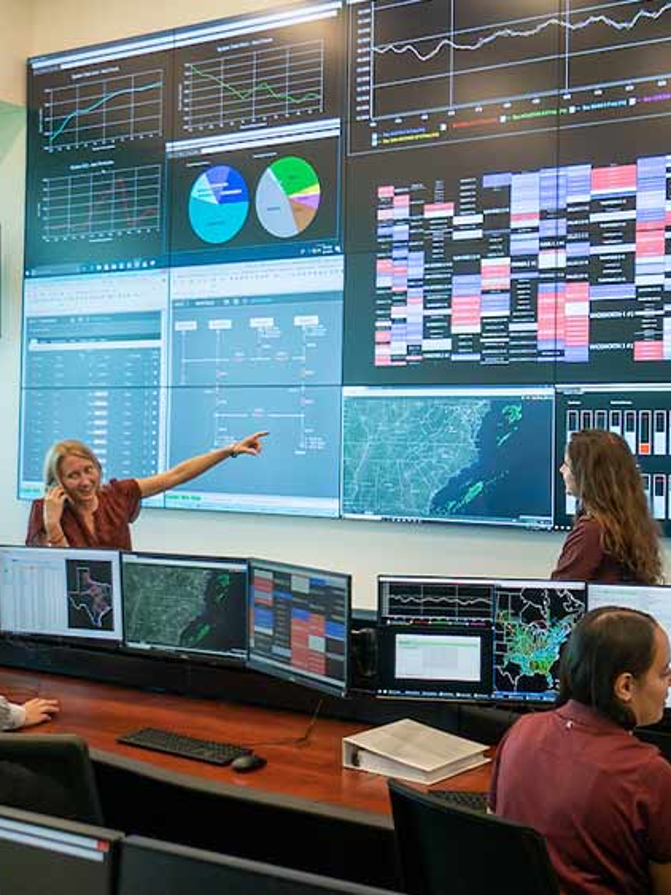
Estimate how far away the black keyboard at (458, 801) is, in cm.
226.0
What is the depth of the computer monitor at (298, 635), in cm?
280.5
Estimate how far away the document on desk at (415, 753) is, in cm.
249.8
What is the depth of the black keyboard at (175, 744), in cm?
263.7
